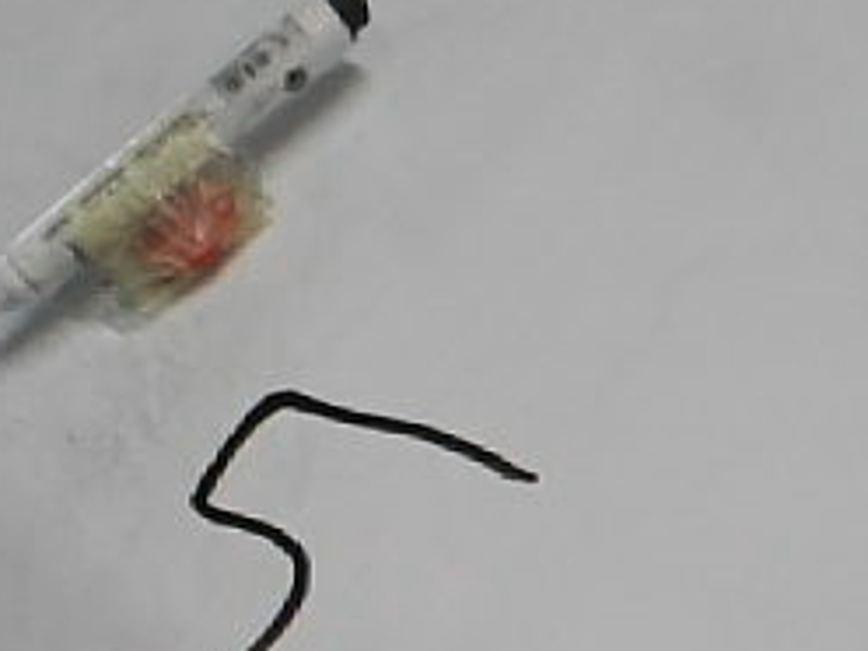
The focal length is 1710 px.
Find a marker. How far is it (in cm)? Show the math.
Pixel: (155, 218)
Edges: (134, 142), (227, 256)
Apparent span = sqrt((227 - 134)^2 + (256 - 142)^2) = 147 px
Real span: about 3.5 cm
Distance from the camera = focal length * real span / apparent span = 1710 * 3.5 / 147 = 40.7 cm
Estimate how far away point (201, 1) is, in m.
0.468
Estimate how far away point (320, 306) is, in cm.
41.5
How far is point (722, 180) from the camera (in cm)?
38.5
